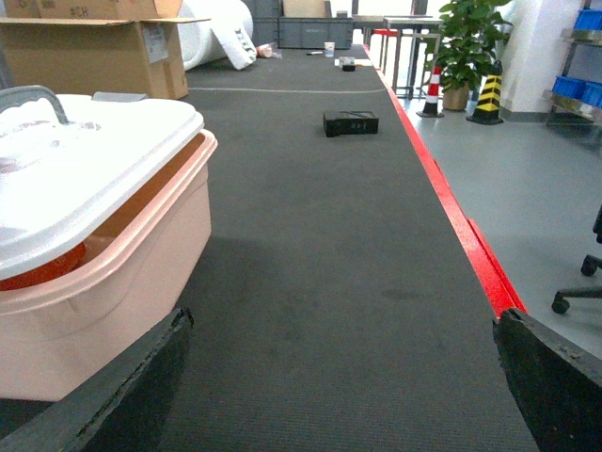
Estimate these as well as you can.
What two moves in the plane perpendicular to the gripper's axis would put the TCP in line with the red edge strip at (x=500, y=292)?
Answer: right 216mm / down 212mm
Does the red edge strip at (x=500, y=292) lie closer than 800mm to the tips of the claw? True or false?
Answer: true
